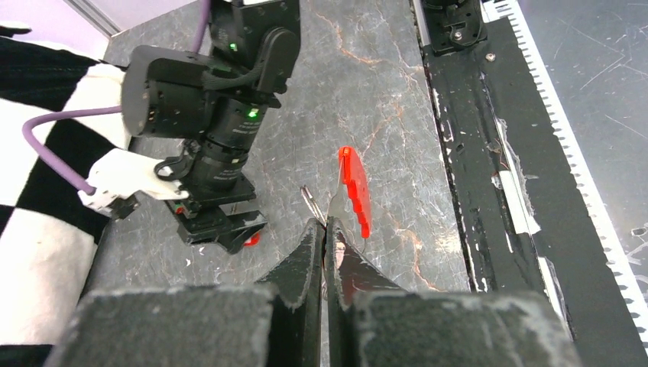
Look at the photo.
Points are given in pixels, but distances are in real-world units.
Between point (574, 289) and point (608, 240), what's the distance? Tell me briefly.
56 mm or so.
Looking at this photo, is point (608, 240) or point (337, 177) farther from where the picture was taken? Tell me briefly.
Point (337, 177), I'd say.
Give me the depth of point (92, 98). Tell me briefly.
Depth: 511 mm.
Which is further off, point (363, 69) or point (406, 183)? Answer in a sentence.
Point (363, 69), it's more distant.
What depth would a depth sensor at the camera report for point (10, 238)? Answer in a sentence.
The depth is 383 mm.
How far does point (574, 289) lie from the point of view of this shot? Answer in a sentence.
I'd say 289 mm.
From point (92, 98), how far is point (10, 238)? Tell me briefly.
Straight line: 235 mm.
